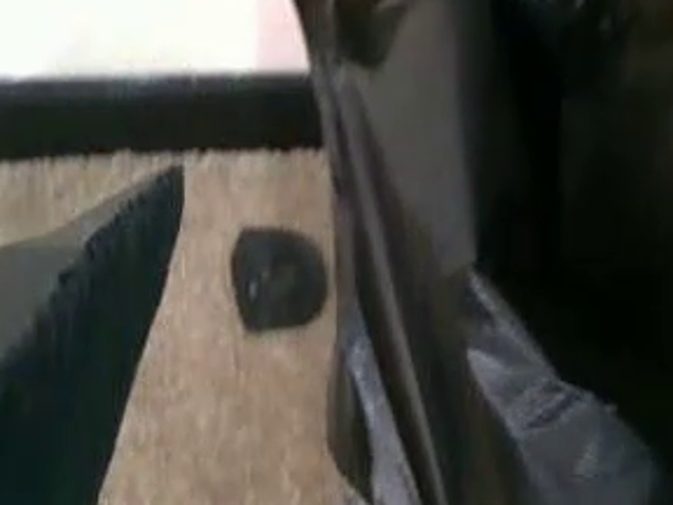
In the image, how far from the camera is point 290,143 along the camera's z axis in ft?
1.788

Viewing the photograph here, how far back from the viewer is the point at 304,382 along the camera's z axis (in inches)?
18.88

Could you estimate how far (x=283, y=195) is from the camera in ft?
1.788

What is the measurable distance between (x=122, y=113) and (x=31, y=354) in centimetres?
43.6

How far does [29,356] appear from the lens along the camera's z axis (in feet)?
0.282

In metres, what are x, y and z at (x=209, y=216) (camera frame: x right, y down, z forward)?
(-0.085, -0.019, 0.527)

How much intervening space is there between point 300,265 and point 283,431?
92mm

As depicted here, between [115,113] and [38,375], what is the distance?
0.434 m

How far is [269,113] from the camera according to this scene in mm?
524

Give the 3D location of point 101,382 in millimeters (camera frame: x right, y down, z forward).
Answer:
(-30, 13, 103)

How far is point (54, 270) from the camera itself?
9.5 centimetres

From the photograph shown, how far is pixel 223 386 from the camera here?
1.546ft

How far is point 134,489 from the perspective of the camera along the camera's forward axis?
1.421ft

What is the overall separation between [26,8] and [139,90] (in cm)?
7.6

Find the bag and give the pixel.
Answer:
(599, 216)
